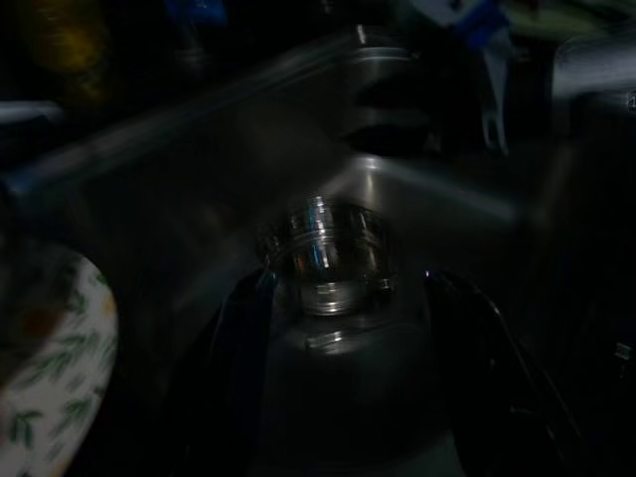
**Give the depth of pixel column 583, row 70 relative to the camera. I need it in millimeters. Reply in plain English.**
About 248 mm.

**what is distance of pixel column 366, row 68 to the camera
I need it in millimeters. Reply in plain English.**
545 mm from the camera.

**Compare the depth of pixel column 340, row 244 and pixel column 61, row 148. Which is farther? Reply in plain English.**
Pixel column 340, row 244 sits farther back.

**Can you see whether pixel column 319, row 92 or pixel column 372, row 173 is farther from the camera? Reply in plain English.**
It would be pixel column 372, row 173.

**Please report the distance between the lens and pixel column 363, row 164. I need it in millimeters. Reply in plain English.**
I'd say 608 mm.

